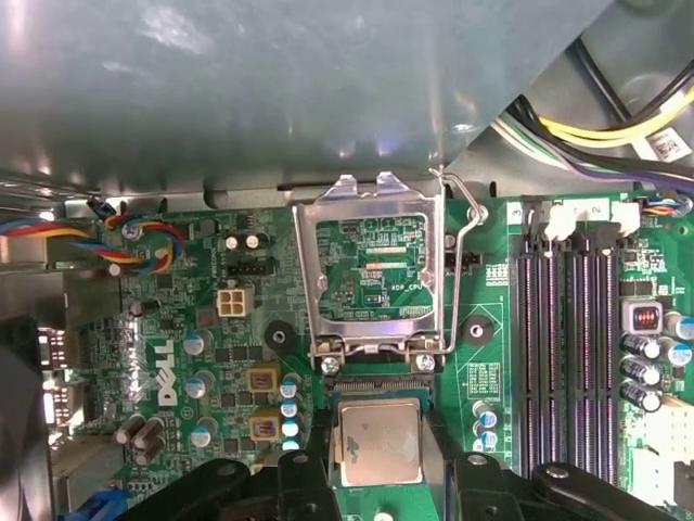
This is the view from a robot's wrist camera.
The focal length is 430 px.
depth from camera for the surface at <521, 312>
15.5 cm
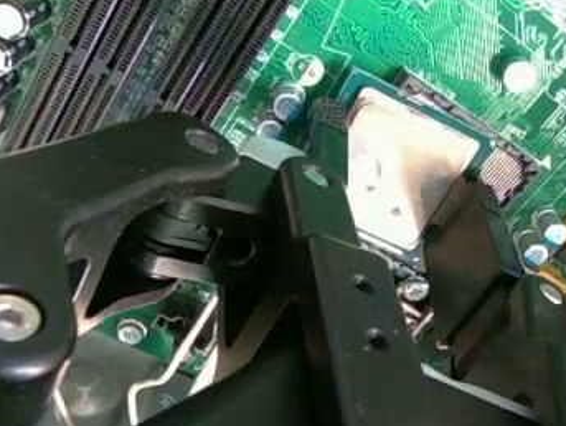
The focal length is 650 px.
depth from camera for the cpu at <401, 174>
15.1 cm
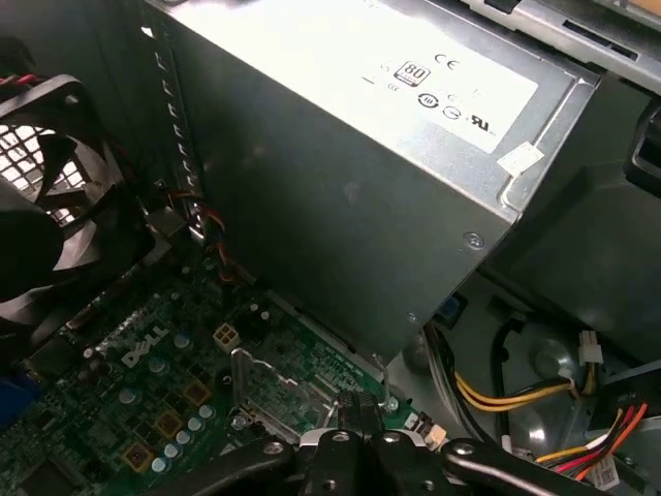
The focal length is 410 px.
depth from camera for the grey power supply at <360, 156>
12.4 cm
